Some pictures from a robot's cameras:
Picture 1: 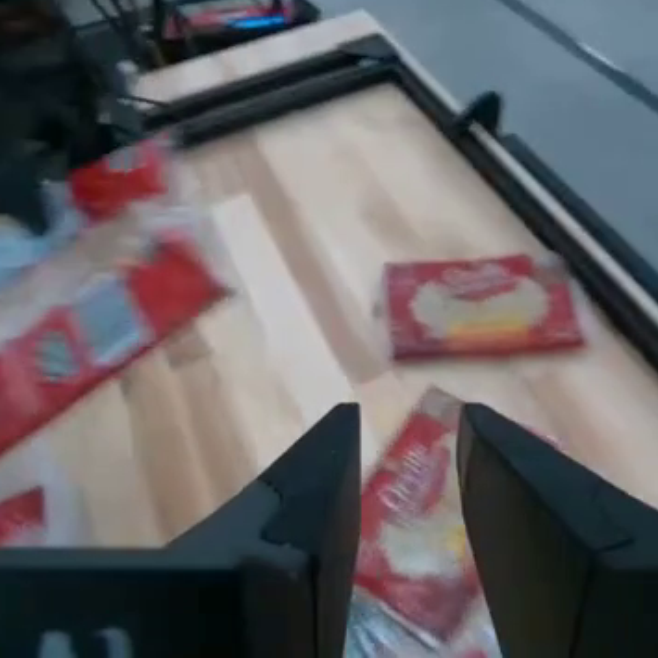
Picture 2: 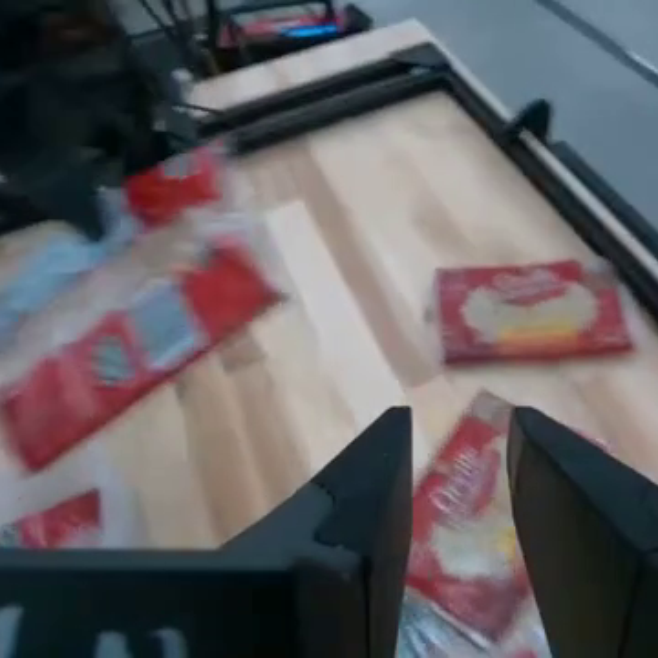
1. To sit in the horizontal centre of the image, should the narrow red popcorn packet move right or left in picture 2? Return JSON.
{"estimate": "left"}
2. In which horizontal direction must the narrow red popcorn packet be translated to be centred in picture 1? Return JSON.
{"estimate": "left"}
